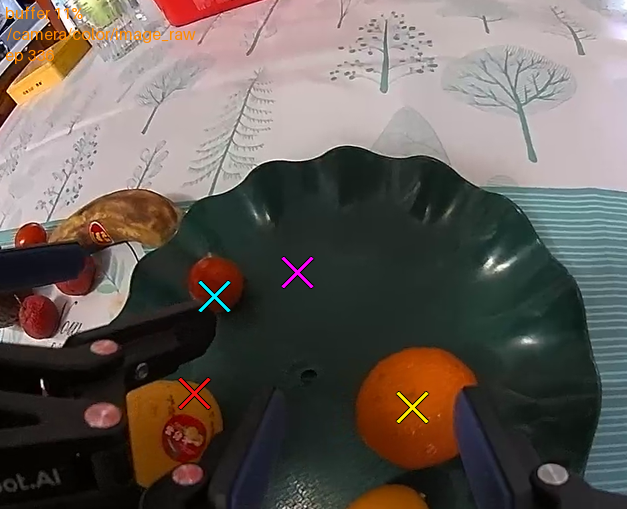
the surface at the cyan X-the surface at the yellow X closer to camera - the surface at the yellow X
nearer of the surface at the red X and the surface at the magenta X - the surface at the red X
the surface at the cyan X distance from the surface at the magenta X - 4.4 cm
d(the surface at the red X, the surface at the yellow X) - 9.2 cm
